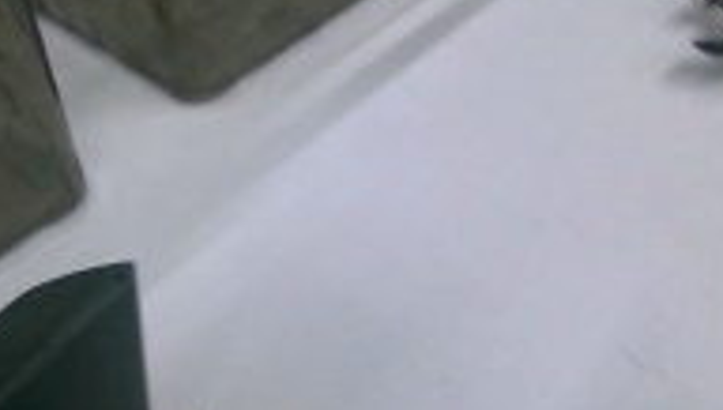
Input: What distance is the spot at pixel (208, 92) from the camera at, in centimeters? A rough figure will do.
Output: 23 centimeters
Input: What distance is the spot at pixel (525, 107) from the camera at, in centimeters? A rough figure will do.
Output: 23 centimeters
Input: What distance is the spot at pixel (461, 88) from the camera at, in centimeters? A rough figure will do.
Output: 24 centimeters
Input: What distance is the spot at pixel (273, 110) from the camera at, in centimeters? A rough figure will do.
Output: 23 centimeters
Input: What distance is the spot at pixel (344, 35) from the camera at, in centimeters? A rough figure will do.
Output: 25 centimeters
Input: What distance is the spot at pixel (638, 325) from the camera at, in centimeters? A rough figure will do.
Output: 18 centimeters
